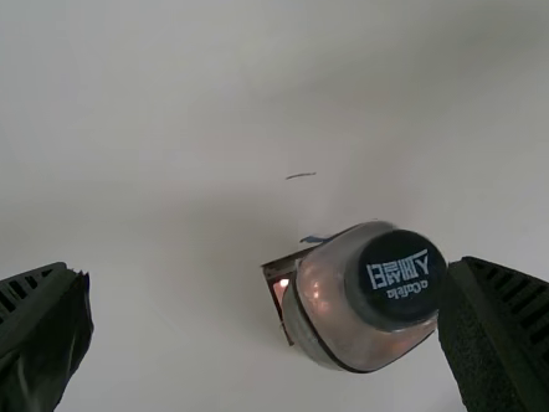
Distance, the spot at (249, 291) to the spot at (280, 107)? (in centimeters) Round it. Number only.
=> 15
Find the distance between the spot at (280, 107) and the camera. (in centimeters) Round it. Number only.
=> 39
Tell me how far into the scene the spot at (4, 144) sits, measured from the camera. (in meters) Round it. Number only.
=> 0.36
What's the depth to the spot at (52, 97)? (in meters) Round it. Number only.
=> 0.38
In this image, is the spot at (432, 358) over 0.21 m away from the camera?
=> yes
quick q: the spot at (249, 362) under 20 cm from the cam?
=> no
